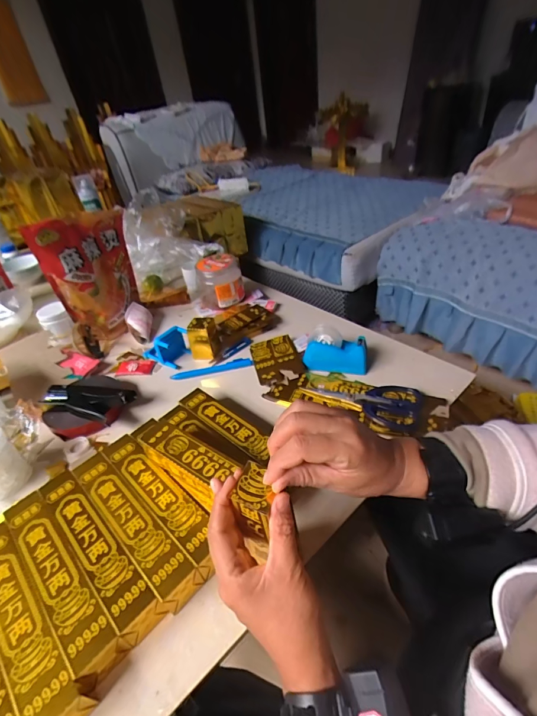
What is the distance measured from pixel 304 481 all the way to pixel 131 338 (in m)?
0.60

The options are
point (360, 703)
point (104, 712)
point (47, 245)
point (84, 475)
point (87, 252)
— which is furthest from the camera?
point (87, 252)

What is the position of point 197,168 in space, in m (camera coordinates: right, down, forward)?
(-0.454, -1.214, 2.255)

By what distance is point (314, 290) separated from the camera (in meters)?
1.45

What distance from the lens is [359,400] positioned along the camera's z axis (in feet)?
1.89

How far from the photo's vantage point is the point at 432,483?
33.2 centimetres

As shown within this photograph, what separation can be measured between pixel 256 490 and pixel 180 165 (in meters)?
2.36

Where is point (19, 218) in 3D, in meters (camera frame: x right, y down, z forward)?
(-1.035, -0.578, 1.458)

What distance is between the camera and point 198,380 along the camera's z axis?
67.0 cm

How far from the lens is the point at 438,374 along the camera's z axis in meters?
0.62

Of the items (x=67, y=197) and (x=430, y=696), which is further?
(x=67, y=197)

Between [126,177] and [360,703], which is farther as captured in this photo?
[126,177]

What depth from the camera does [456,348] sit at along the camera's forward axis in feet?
4.04

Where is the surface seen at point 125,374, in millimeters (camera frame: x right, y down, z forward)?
(-281, 33, 688)

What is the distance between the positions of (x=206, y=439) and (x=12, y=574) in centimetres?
25.4

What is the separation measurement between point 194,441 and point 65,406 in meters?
0.28

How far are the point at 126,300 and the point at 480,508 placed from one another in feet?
2.50

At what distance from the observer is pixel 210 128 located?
93.62 inches

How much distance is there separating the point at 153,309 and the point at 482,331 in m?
1.02

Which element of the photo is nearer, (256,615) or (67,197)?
(256,615)

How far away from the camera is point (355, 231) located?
135.1cm

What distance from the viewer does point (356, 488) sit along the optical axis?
0.31 m

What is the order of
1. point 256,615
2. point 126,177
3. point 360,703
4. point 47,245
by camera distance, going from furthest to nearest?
point 126,177, point 47,245, point 256,615, point 360,703
